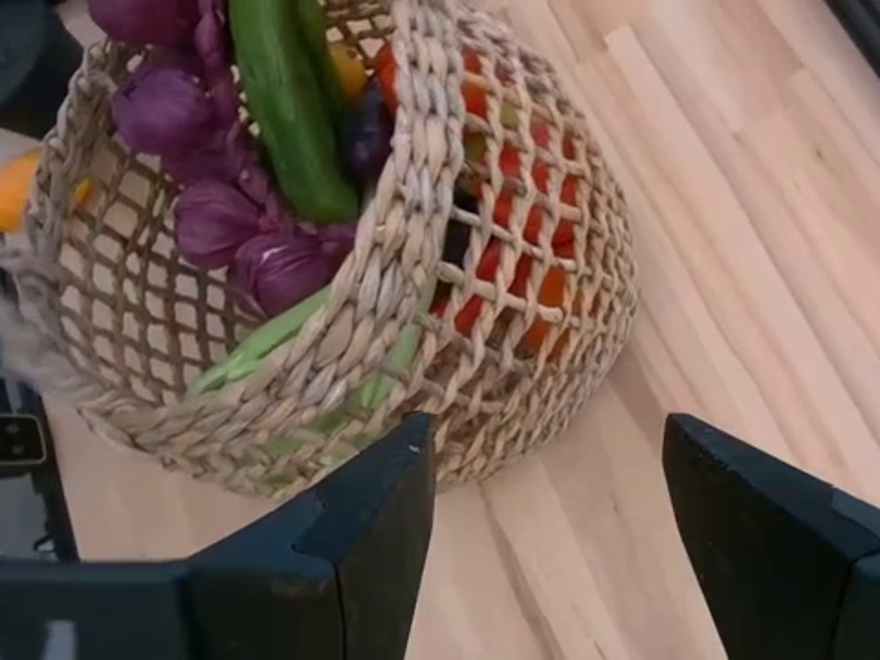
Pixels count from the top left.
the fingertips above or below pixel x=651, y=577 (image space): above
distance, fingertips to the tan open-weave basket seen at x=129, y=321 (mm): 366
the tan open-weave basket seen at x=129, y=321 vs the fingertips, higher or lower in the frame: higher
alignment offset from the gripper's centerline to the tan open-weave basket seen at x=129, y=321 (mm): 248 to the left, 71 down
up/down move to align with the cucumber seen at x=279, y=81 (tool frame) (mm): 70 up
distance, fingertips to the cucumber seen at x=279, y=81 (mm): 284
